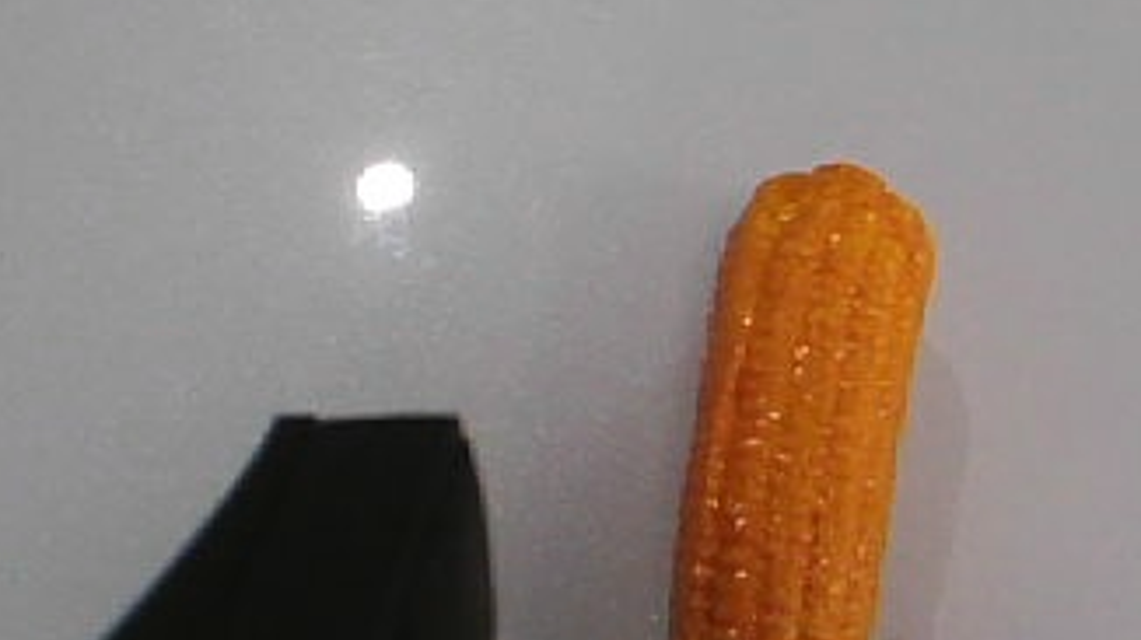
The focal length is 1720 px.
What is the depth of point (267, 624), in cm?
9.1
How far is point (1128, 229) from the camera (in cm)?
41.7
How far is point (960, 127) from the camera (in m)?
0.431
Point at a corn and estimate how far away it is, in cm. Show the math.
Pixel: (803, 498)
Opposite edges: (684, 491), (891, 525)
Size in pixels = √((891 - 684)² + (525 - 491)²) = 210 px
Physical size ≈ 4.2 cm
Depth = focal length × physical size / size in pixels = 1720 × 4.2 / 210 = 34.4 cm
